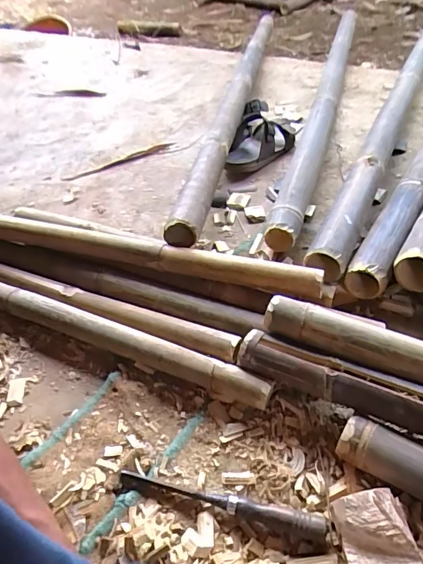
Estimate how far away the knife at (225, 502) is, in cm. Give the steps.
Edges: (120, 482), (328, 530)
Physical size parallel to the image plane ≈ 24.5 cm
Size in the image = √((328 − 120)² + (530 − 482)²) = 213 px
Focal length ≈ 420 px
Depth = focal length × physical size ÷ size in the image = 420 × 24.5 ÷ 213 = 48.3 cm
